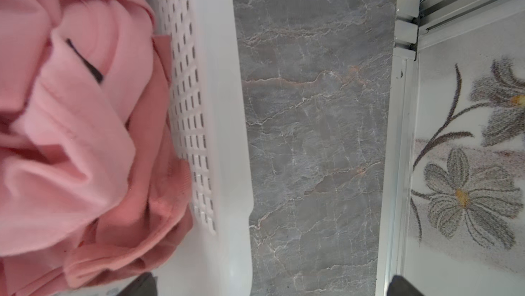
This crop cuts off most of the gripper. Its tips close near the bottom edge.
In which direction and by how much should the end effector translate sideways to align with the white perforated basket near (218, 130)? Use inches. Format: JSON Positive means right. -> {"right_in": -0.9}
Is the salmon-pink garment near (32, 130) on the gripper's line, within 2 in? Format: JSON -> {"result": false}
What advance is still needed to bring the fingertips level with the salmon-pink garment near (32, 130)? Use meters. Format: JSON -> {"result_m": 0.019}
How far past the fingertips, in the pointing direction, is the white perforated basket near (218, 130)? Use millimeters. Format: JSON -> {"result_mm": 38}
